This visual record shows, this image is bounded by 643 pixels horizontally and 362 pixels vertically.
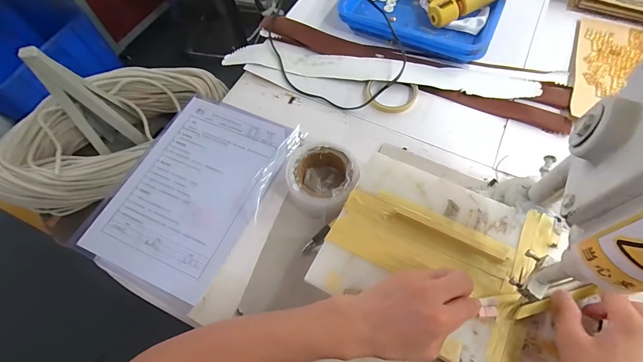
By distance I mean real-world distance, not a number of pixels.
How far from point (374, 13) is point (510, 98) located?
300 millimetres

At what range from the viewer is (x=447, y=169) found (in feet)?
1.648

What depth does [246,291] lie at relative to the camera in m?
0.427

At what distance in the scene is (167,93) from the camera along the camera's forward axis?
82.1cm

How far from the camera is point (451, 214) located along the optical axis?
40.4cm

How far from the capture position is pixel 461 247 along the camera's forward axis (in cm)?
37.8

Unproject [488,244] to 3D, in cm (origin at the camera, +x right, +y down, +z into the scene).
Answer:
(19.4, 7.4, 37.8)

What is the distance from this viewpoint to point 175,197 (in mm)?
484

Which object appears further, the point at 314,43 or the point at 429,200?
the point at 314,43

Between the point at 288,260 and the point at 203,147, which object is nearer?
the point at 288,260

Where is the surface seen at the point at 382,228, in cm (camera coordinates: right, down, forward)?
(7.4, 5.8, 39.5)

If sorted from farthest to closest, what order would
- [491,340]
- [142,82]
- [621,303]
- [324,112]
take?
[142,82], [324,112], [491,340], [621,303]

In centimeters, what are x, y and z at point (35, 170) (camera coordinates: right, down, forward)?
(-65.2, -2.5, 74.0)

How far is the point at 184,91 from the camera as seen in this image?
2.741 ft

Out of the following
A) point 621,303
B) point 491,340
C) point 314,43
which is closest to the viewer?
point 621,303

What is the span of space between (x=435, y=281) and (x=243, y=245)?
0.861ft

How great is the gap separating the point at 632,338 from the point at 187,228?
499 mm

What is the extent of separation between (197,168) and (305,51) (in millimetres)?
290

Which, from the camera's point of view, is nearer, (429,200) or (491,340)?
(491,340)

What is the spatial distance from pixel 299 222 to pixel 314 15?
0.445m

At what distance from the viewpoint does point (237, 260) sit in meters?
0.445

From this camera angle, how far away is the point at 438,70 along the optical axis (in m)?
0.570

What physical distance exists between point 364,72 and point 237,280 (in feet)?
1.328
